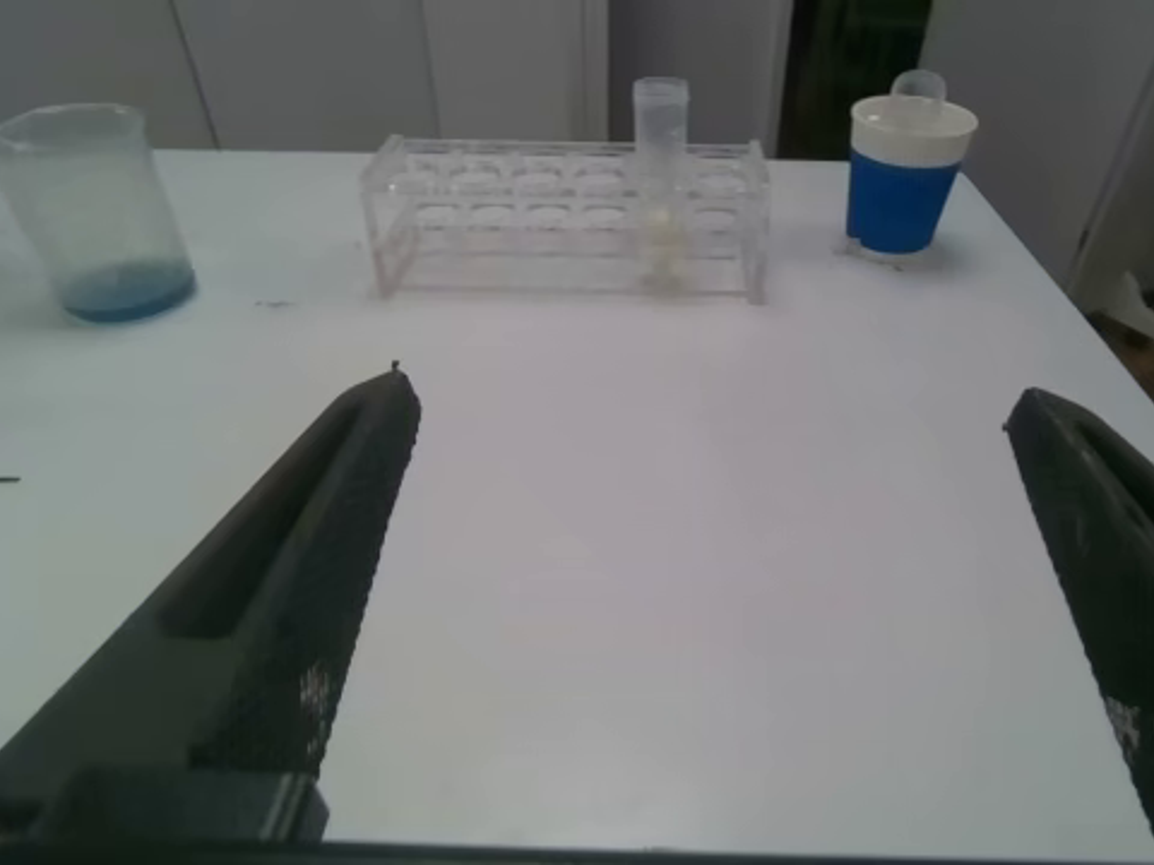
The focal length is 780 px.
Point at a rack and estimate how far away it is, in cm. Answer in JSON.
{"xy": [570, 217], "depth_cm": 48.3}
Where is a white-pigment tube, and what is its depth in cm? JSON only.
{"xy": [659, 179], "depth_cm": 46.4}
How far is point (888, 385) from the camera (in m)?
0.42
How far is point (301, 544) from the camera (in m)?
0.09
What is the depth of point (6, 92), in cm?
123.6
